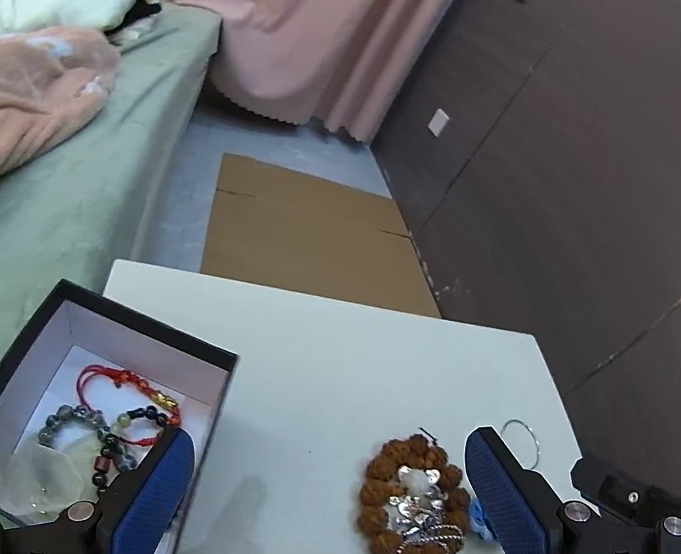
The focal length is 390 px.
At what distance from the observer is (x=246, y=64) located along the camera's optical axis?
1.241 metres

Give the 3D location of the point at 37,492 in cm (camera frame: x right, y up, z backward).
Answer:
(-13.8, -9.3, -11.4)

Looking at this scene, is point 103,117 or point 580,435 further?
point 580,435

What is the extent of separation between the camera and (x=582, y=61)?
0.743 meters

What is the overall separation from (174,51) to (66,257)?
24.21 inches

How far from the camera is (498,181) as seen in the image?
0.997m

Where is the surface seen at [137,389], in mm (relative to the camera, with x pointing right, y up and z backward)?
(-119, -63, -196)

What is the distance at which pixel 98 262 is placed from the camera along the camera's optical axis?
26.2cm

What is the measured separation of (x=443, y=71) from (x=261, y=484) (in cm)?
152.2

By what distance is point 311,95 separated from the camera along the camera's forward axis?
142.5 centimetres

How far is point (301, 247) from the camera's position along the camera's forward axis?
3.527ft

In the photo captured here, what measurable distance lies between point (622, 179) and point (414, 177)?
83.3cm

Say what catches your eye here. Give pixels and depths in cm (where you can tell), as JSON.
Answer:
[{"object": "white table", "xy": [355, 359], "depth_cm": 28.8}, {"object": "green sheet", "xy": [29, 215], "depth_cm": 24.4}, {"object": "black box", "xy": [10, 372], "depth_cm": 12.5}, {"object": "dark wall", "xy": [606, 171], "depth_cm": 67.9}, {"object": "brown bead bracelet", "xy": [377, 491]}, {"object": "red cord bracelet", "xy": [118, 380]}]

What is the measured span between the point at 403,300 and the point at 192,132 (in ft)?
3.132

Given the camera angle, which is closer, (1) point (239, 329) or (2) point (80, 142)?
(1) point (239, 329)

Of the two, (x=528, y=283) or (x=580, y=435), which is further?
(x=528, y=283)

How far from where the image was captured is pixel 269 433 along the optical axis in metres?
0.218

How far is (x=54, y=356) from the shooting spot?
169mm
